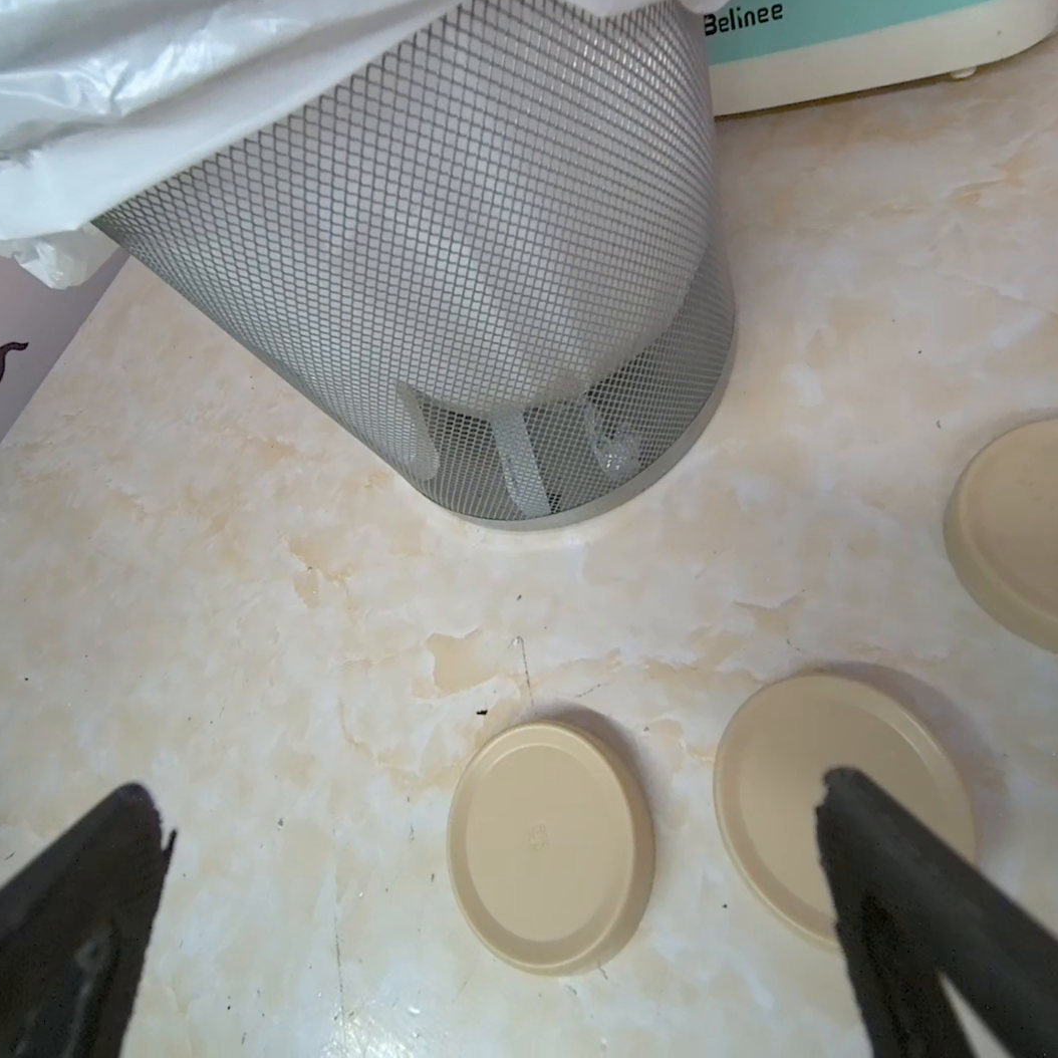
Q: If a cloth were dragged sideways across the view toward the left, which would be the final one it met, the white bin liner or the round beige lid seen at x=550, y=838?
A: the white bin liner
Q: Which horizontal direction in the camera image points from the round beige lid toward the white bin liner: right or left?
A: left
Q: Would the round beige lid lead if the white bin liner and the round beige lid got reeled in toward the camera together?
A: no
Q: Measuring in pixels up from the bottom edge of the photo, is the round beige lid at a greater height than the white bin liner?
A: no
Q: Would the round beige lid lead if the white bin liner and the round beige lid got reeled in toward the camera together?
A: no
